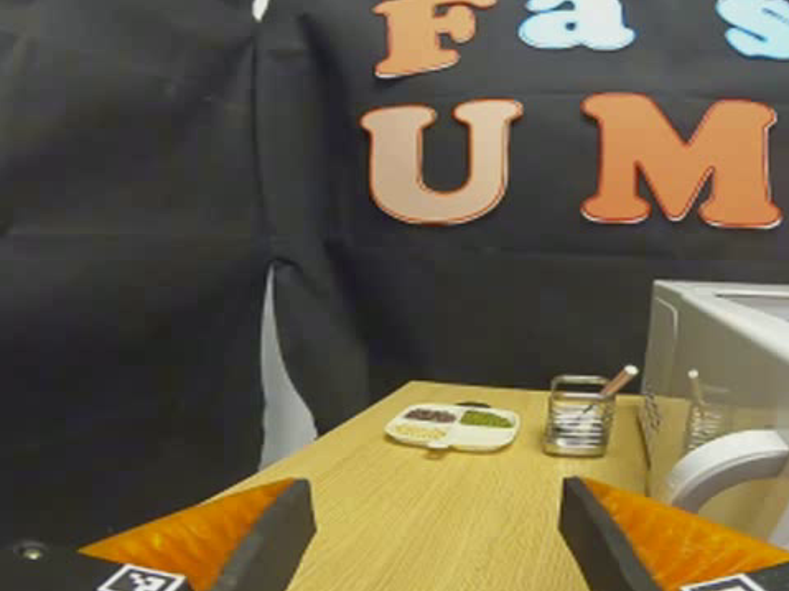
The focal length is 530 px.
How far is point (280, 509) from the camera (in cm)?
12.8
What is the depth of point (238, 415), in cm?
107.0
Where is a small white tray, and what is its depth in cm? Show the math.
Position in the image: (424, 432)
Endpoints: (388, 424), (518, 430)
Size in the image = √((518 - 388)² + (430 - 424)²) = 130 px
Physical size ≈ 16.9 cm
Distance from the camera = focal length × physical size / size in the image = 530 × 16.9 / 130 = 68.9 cm
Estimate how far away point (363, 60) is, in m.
1.111
